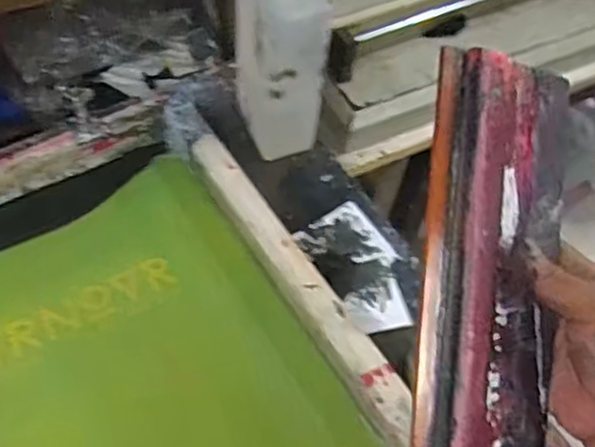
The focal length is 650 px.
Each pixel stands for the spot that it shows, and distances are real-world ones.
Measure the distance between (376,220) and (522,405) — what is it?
1.109 ft

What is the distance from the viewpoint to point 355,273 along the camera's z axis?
0.660m

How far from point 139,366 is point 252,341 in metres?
0.106

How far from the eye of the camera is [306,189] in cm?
72.0

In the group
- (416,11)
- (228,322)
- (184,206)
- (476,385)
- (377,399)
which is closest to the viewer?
(476,385)

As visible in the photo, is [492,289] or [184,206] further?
[184,206]

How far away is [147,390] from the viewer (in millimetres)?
562

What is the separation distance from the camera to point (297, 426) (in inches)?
21.70

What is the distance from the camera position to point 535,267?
0.382m

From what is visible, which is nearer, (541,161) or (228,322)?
(541,161)

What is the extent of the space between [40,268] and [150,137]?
188mm

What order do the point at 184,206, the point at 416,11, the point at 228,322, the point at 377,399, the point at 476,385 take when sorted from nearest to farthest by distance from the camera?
1. the point at 476,385
2. the point at 377,399
3. the point at 228,322
4. the point at 184,206
5. the point at 416,11

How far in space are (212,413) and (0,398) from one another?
186 millimetres

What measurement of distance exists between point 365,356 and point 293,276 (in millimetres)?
100

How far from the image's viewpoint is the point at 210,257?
631 millimetres

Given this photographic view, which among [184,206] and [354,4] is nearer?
[184,206]

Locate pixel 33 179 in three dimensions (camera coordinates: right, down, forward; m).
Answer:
(-0.275, -0.046, 0.661)

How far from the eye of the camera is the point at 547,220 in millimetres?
408

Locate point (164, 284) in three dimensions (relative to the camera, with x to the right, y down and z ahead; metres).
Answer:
(-0.129, 0.060, 0.617)

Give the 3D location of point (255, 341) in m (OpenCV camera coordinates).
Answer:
(-0.039, 0.109, 0.588)

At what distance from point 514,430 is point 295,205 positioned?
1.237ft

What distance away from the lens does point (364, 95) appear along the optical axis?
0.812m

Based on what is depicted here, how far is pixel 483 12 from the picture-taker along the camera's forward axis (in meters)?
0.873
